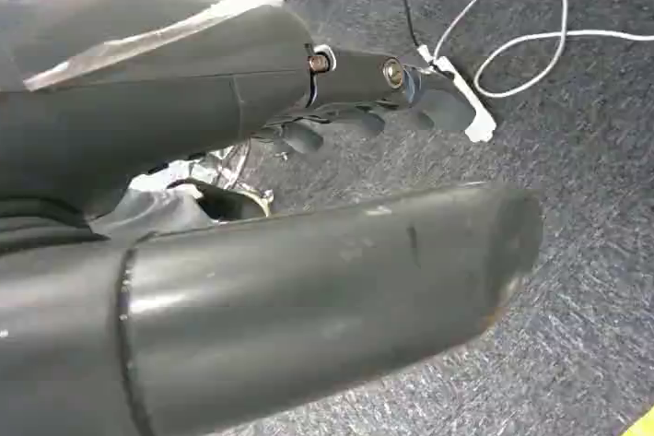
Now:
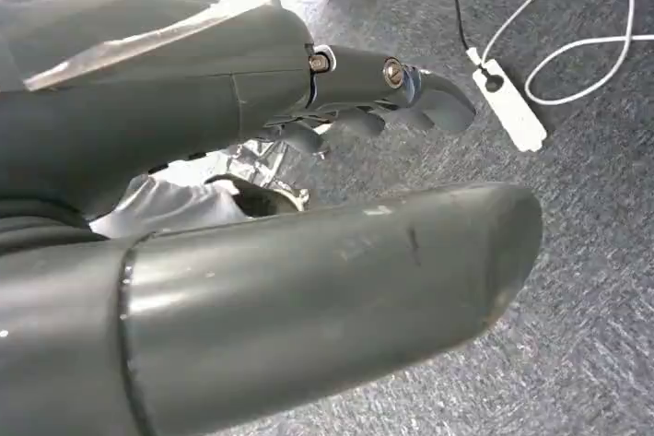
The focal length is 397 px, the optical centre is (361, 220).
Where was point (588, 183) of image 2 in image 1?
[535, 169]
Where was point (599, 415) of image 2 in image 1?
[554, 380]
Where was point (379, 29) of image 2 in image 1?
[334, 30]
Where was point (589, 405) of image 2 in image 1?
[545, 372]
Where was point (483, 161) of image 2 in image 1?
[439, 153]
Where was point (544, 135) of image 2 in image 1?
[494, 126]
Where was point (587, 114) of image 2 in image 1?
[531, 105]
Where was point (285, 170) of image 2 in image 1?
[248, 172]
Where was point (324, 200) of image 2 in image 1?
[289, 200]
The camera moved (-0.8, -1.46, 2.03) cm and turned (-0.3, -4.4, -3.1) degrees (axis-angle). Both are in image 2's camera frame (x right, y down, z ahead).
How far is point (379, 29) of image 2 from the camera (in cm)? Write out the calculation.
In image 1: (334, 30)
Lens distortion: small
Corrected for the turn = (334, 30) rotated by (0.3, 4.4, 3.1) degrees = (375, 27)
Shift in x = 375 - 379 = -4 px, too small to triangulate
Estimated depth ~ 100.0 cm
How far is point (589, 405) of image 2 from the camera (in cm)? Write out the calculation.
In image 1: (545, 372)
Lens distortion: small
Corrected for the turn = (545, 372) rotated by (0.3, 4.4, 3.1) degrees = (574, 386)
Shift in y = 386 - 405 = -19 px
Pixels from centre = 386 - 220 = 166 px
Depth = (focal length * move down - pixels from centre * move ahead) / shift = (397 * (-1.46) - 166 * 2.03) / (-19) = (-579.62 - 336.98) / (-19) = -916.6 / (-19) = 48.2 cm
